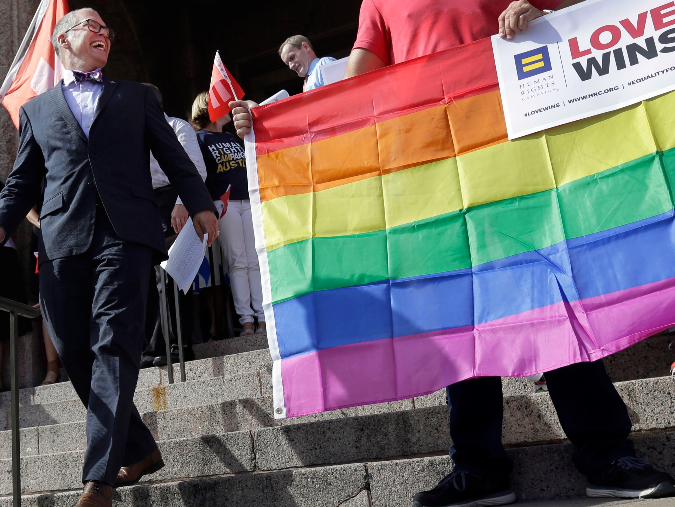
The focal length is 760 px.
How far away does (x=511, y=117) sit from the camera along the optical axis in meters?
2.79

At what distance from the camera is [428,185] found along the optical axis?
288 cm

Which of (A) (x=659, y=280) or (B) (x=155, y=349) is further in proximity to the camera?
(B) (x=155, y=349)

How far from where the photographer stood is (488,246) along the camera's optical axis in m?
2.71

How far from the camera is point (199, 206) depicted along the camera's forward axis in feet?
10.0

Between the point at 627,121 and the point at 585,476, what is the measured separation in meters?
1.21

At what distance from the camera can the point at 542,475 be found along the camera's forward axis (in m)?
2.55

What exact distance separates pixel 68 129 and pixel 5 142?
3549mm

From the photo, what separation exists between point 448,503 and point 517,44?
1.67 metres

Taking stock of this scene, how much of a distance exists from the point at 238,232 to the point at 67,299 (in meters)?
2.51

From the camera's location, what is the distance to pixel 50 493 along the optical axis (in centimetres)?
323

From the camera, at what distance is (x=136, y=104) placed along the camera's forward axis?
10.4 feet

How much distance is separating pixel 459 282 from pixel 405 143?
0.61m

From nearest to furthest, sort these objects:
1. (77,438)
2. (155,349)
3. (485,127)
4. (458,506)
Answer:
(458,506), (485,127), (77,438), (155,349)

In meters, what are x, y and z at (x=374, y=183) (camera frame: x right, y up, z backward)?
(0.14, 0.27, -2.96)

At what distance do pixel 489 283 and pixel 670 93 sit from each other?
0.90 m

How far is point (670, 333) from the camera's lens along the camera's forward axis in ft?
9.88

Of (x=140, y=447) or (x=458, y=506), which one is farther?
(x=140, y=447)

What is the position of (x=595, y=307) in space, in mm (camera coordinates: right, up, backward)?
(854, -178, -2493)

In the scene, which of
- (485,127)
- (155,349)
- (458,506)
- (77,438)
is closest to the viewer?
(458,506)

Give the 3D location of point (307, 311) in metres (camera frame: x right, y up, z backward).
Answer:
(-0.12, -0.22, -2.88)

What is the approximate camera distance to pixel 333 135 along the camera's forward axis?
3110mm
